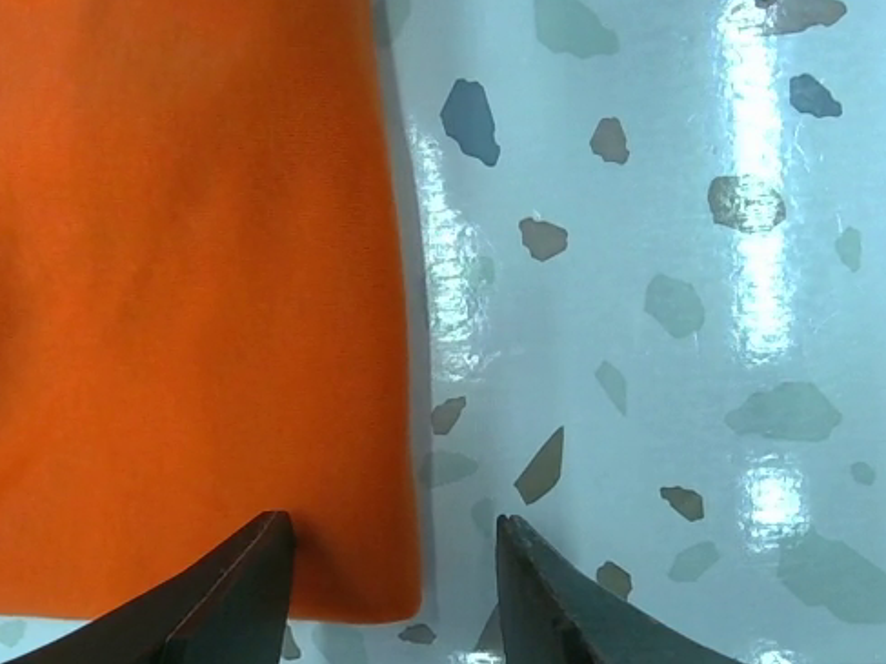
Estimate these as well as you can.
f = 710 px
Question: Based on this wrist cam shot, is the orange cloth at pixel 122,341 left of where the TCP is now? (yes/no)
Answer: yes

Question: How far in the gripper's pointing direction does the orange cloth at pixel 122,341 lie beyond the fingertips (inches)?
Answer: 1.6 inches

